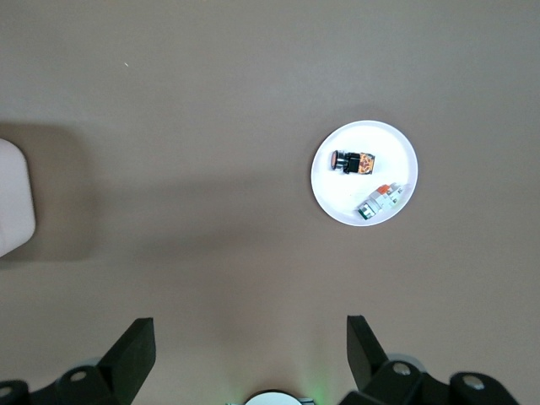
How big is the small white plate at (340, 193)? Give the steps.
Real span ≈ 18.5 cm
Edges: (311, 173), (417, 173)
Span in pixels = 417 − 311 = 106 px
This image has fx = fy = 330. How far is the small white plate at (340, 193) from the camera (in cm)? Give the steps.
Depth = focal length × real span / span in pixels = 330 × 18.5 / 106 = 57.6 cm
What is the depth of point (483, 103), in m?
0.552
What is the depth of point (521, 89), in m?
0.546
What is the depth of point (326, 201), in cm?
58.7
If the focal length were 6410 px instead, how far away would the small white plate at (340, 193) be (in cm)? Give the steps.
Depth = focal length × real span / span in pixels = 6410 × 18.5 / 106 = 1118.7 cm
